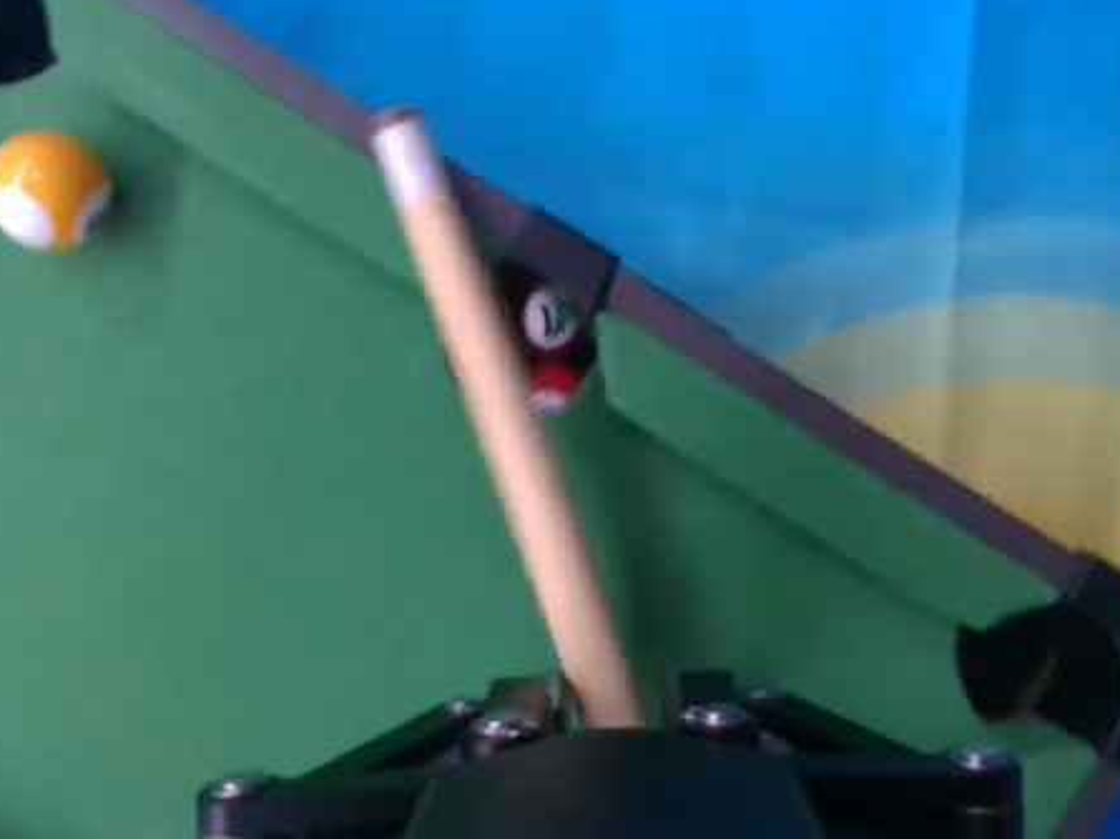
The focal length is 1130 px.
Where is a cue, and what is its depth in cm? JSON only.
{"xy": [493, 413], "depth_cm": 22.3}
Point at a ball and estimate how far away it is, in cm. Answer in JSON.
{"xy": [48, 192], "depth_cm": 24.7}
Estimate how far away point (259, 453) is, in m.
0.27
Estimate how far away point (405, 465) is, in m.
0.27
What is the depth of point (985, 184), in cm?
33.2
